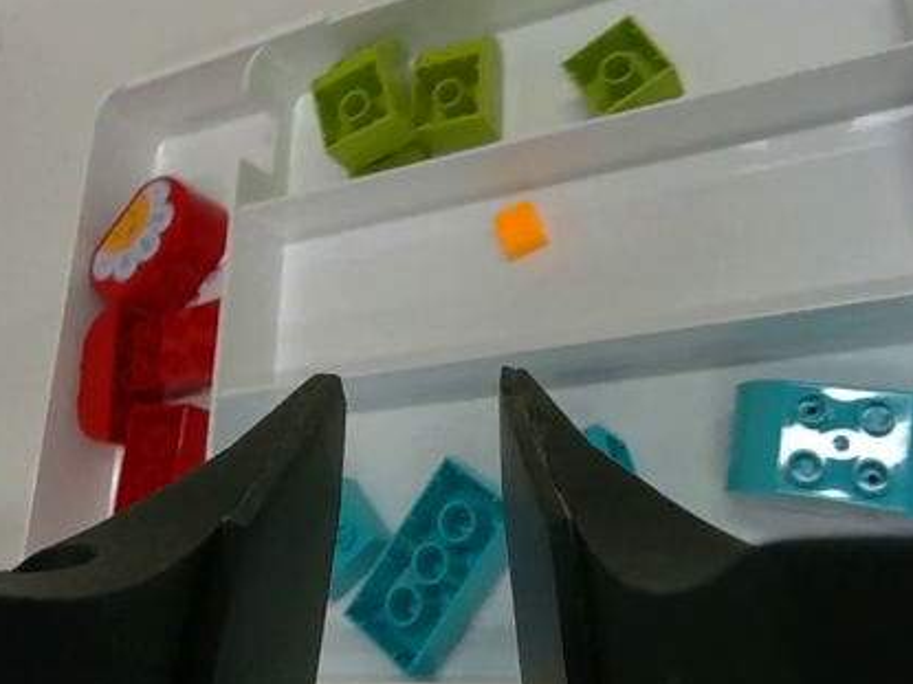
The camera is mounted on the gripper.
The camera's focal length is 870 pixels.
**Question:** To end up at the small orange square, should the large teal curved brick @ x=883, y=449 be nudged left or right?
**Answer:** left

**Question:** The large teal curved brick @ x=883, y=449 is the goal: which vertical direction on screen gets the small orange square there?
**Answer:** down

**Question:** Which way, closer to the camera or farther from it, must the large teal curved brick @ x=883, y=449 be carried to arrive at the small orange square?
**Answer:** farther

